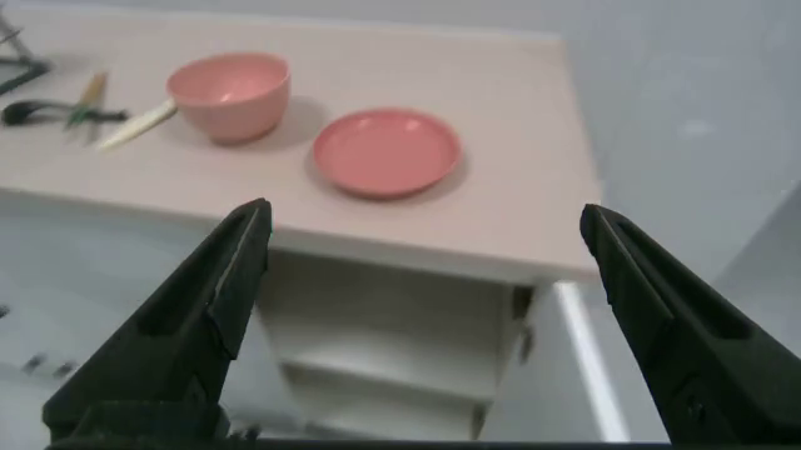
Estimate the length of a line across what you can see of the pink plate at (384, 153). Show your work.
True size ~ 16.7 cm
Edge pixels: (314, 153), (459, 153)
Apparent size = 459 - 314 = 145 px
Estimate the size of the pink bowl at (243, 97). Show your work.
True size ~ 12.7 cm
Edge pixels: (175, 102), (289, 95)
Apparent size = sqrt((289 - 175)**2 + (102 - 95)**2) = 114 px
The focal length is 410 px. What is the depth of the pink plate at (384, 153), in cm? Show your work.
Depth = focal length * true size / apparent size = 410 * 16.7 / 145 = 47.2 cm
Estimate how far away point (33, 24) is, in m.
0.811
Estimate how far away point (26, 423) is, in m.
1.029
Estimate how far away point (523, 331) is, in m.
0.482
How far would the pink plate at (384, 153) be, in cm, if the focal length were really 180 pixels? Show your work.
Depth = focal length * true size / apparent size = 180 * 16.7 / 145 = 20.7 cm
